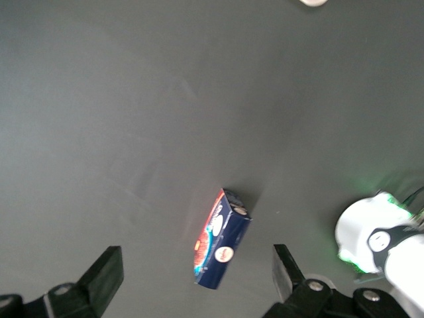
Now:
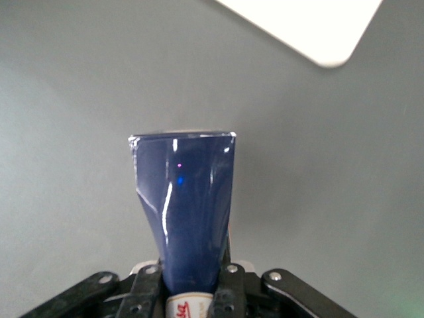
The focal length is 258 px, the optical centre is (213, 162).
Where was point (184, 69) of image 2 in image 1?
[208, 18]
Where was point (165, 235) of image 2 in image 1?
moved
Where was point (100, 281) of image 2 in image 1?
on the gripper
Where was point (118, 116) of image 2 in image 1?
[160, 55]
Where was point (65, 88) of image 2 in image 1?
[120, 32]
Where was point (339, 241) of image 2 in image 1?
[309, 143]
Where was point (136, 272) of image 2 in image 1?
on the gripper
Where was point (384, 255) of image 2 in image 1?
[336, 152]
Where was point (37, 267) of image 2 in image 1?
[112, 161]
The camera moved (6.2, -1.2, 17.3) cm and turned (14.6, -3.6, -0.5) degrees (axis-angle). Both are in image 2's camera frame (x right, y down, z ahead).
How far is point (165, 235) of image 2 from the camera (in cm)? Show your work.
Match in image 1: it moved, so can't triangulate
Estimated depth ≈ 10.1 cm
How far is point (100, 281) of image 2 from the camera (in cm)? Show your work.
Match in image 1: it moves with the camera, so can't triangulate
Estimated depth ≈ 10.7 cm
